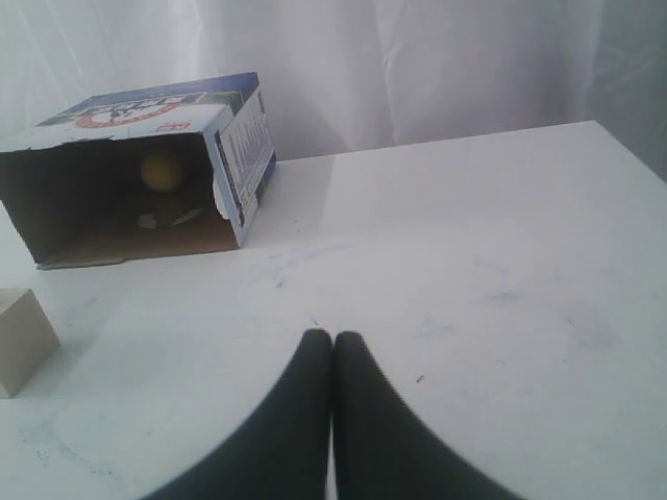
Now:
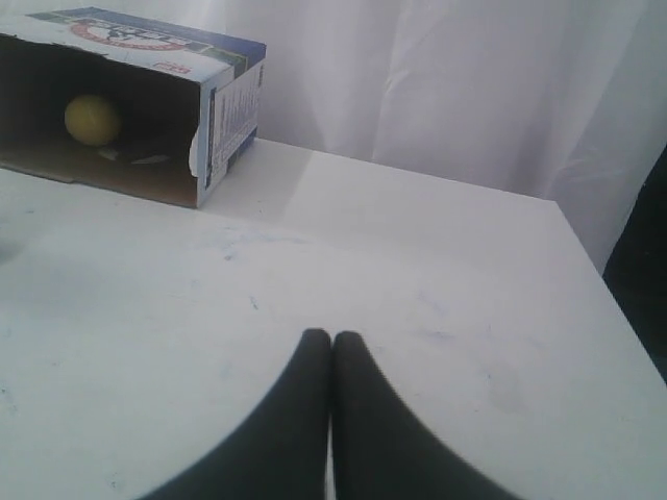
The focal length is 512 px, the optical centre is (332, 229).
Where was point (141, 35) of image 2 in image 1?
[139, 107]
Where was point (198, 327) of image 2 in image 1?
[269, 360]
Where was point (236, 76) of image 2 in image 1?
[235, 112]
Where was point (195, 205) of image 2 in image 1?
[237, 245]
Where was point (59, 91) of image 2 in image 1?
[89, 182]
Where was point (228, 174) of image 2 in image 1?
[260, 205]
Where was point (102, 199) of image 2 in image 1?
[153, 267]
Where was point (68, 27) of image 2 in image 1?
[74, 123]
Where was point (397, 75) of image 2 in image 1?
[390, 53]
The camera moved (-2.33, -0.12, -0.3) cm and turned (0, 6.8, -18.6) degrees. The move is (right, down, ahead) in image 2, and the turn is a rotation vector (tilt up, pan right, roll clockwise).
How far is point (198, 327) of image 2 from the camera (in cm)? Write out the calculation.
Match in image 1: (269, 360)
Lens distortion: small
Without the rotation = (269, 360) rotated by (0, -6.8, 18.6) degrees = (167, 326)
Parallax in x = 167 - 198 = -31 px
Pixels from centre = 167 - 332 = -165 px
Depth = (focal length · move right - pixels from centre · move ahead) / parallax = (512 · (-2.33) - (-165) · (-0.3)) / (-31) = (-1192.96 - 49.5) / (-31) = -1242.46 / (-31) = 40.1 cm
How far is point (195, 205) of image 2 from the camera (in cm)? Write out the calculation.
Match in image 1: (237, 245)
Lens distortion: small
Without the rotation = (237, 245) rotated by (0, -6.8, 18.6) degrees = (173, 203)
Parallax in x = 173 - 195 = -22 px
Pixels from centre = 173 - 332 = -159 px
Depth = (focal length · move right - pixels from centre · move ahead) / parallax = (512 · (-2.33) - (-159) · (-0.3)) / (-22) = (-1192.96 - 47.7) / (-22) = -1240.66 / (-22) = 56.4 cm
